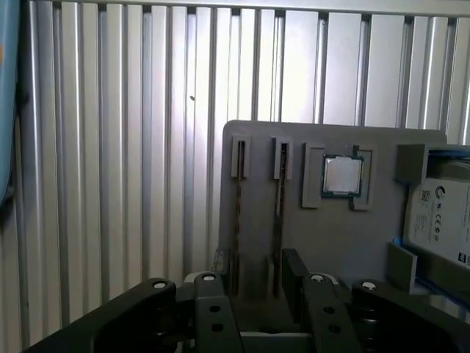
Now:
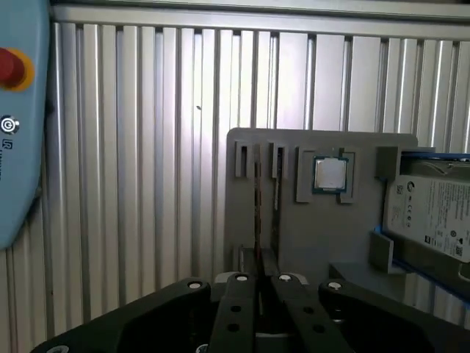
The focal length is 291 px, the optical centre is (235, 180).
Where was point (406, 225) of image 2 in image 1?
[433, 238]
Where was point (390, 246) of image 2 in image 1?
[413, 262]
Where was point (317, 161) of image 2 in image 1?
[327, 160]
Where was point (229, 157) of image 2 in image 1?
[225, 154]
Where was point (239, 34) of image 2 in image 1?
[238, 12]
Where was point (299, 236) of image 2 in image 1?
[305, 246]
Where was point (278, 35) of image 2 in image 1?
[284, 14]
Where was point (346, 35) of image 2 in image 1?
[363, 14]
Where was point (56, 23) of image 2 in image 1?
[31, 2]
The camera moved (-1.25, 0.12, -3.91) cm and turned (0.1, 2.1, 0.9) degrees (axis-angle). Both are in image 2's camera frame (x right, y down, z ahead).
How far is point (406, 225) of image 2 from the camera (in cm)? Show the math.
In image 1: (433, 238)
Lens distortion: small
Corrected for the turn = (433, 238) rotated by (-0.1, -2.1, -0.9) degrees = (419, 234)
Disparity in x = 419 - 406 = 13 px
Pixels from centre = 419 - 235 = 184 px
Depth = (focal length · move right - pixels from centre · move ahead) / disparity = (291 · (-1.25) - 184 · (-3.91)) / 13 = (-363.75 - (-719.44)) / 13 = 355.69 / 13 = 27.4 cm
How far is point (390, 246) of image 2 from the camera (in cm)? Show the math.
In image 1: (413, 262)
Lens distortion: small
Corrected for the turn = (413, 262) rotated by (-0.1, -2.1, -0.9) degrees = (400, 258)
Disparity in y = 258 - 246 = 12 px
Pixels from centre = 258 - 180 = 78 px
Depth = (focal length · move down - pixels from centre · move ahead) / disparity = (291 · 0.12 - 78 · (-3.91)) / 12 = (34.92 - (-304.98)) / 12 = 339.9 / 12 = 28.3 cm
